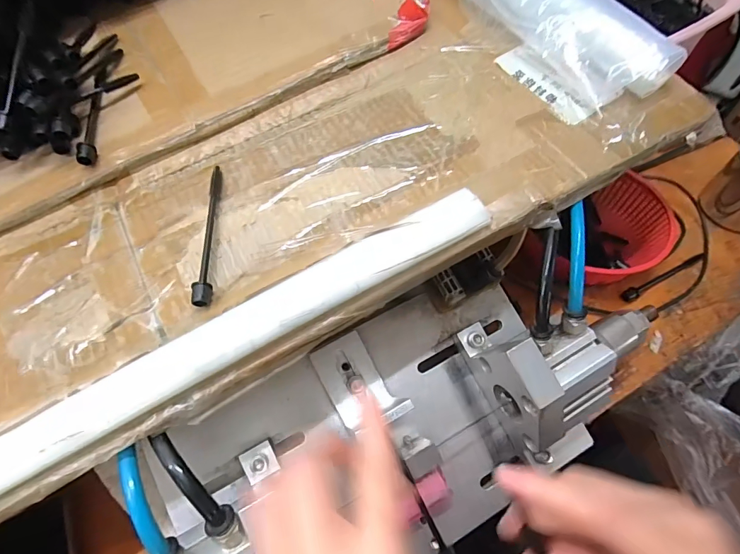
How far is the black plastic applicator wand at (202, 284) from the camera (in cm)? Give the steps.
Edges: (215, 166), (201, 307)
Actual size ≈ 8.7 cm
Apparent size = √((215 − 201)² + (307 − 166)²) = 142 px
Focal length ≈ 410 px
Depth = focal length × actual size / apparent size = 410 × 8.7 / 142 = 25.1 cm
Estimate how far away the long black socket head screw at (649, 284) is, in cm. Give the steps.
Edges: (622, 300), (701, 253)
Actual size ≈ 8.5 cm
Apparent size = √((701 − 622)² + (300 − 253)²) = 92 px
Depth = focal length × actual size / apparent size = 410 × 8.5 / 92 = 37.9 cm
